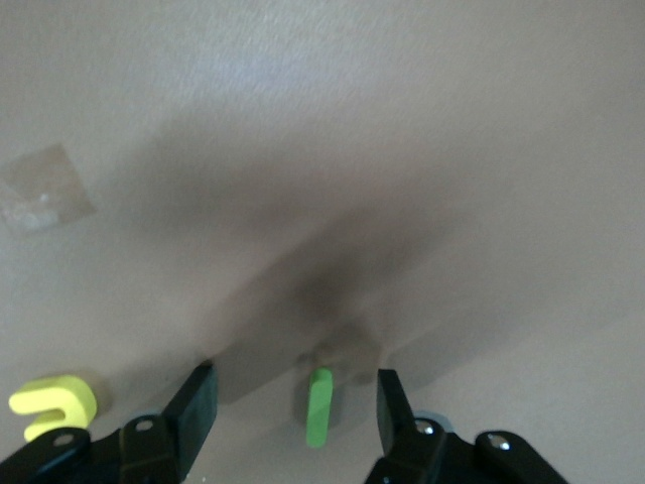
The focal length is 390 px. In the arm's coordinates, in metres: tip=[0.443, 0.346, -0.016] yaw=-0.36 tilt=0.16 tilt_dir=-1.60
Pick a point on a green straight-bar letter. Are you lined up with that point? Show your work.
Green straight-bar letter: pixel (319, 406)
Spot straight below the gripper: (299, 385)
Error right in the image: about 0.008 m
Error up in the image: about -0.001 m
Image right, in the arm's axes = (cos(yaw), sin(yaw)) = (cos(-0.36), sin(-0.36)) = (0.936, -0.352)
Image up, in the arm's axes = (-sin(yaw), cos(yaw)) = (0.352, 0.936)
Move = error right * image right + error up * image up = 0.008 * (0.936, -0.352) + (-0.001) * (0.352, 0.936) = (0.007, -0.004) m
Goal = tip + move = (0.443, 0.346) + (0.007, -0.004) = (0.450, 0.342) m
Length of the move = sqrt(0.007^2 + (-0.004)^2) = 0.008 m
Lined up (within 0.02 m)? 0.008 < 0.02, so yes
